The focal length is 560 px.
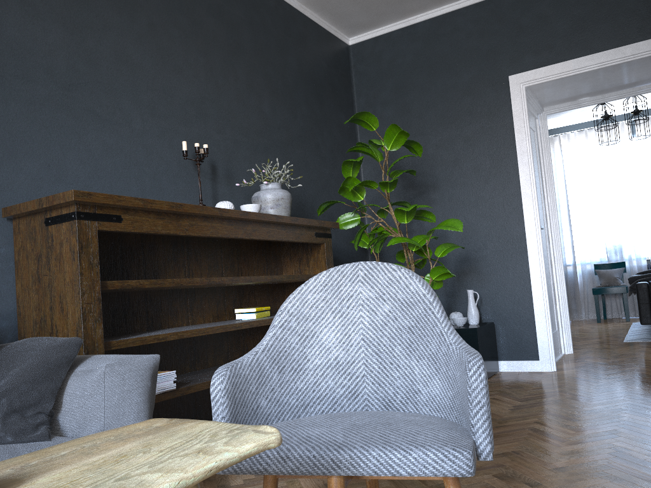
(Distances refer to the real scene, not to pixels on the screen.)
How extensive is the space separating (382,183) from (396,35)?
1.91 meters

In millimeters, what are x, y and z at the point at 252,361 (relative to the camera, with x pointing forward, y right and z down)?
(1453, -188, 279)

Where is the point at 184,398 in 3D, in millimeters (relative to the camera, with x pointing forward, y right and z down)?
(2913, -728, 754)

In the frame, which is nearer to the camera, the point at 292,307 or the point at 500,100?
the point at 292,307

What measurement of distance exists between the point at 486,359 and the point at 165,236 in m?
2.47

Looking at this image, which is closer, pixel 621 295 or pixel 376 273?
pixel 376 273

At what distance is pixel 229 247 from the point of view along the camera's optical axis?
3347 millimetres

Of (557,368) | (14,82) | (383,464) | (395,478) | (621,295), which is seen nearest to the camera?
(383,464)

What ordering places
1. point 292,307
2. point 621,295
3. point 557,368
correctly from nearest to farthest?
point 292,307 < point 557,368 < point 621,295

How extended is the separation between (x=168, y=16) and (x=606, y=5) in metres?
3.07

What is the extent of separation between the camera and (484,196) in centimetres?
449

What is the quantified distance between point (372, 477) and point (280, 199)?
219 cm

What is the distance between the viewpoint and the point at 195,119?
10.7 ft

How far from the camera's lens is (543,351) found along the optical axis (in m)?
4.21

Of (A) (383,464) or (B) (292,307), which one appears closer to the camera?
(A) (383,464)

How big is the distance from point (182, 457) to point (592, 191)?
8.65 m

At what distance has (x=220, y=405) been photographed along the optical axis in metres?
1.34

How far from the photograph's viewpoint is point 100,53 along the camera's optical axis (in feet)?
9.01

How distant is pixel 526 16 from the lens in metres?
4.35

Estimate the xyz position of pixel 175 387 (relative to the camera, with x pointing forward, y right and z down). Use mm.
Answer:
(2389, -635, 569)

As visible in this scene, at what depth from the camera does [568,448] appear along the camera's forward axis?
234 cm

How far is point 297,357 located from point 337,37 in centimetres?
406

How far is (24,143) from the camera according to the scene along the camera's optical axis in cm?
236
